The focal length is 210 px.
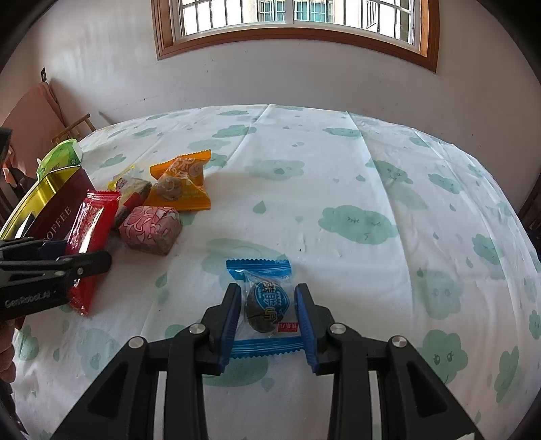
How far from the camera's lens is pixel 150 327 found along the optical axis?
113 millimetres

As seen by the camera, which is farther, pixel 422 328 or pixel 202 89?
pixel 202 89

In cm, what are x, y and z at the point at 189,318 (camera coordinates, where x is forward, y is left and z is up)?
(11.9, 5.0, -5.4)

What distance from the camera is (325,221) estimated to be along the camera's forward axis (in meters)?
0.169

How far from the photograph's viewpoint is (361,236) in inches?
6.17

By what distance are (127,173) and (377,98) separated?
3.630 feet

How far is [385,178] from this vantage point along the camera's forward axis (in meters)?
0.211

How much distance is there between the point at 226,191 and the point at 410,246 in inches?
7.04

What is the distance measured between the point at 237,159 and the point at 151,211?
12.9 centimetres

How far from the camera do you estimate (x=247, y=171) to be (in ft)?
0.723

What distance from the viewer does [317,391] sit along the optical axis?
0.088 m

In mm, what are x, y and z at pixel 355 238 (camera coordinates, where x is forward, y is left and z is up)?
(155, -71, -4)

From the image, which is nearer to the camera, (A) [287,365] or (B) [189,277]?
(A) [287,365]

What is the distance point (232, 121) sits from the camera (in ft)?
1.103

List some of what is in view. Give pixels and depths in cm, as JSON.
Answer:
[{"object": "blue packet", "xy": [267, 301], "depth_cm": 10.6}]

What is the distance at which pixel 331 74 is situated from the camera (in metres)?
0.754

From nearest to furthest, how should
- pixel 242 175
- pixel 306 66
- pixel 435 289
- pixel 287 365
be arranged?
pixel 287 365 → pixel 435 289 → pixel 242 175 → pixel 306 66

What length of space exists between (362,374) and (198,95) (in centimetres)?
131.3
